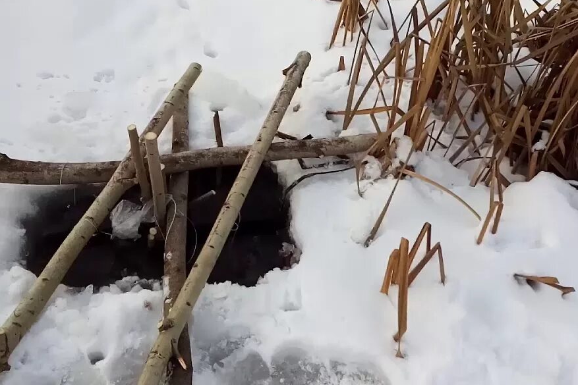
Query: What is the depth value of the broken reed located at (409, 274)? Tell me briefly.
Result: Close to 6.2 ft.
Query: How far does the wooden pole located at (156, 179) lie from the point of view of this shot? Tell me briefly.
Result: It's about 6.4 ft away.
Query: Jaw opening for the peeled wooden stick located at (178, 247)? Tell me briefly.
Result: 0.2 ft wide.
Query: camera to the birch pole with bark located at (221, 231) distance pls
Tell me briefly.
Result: Somewhere near 6.3 ft.
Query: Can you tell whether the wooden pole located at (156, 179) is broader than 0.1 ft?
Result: Yes.
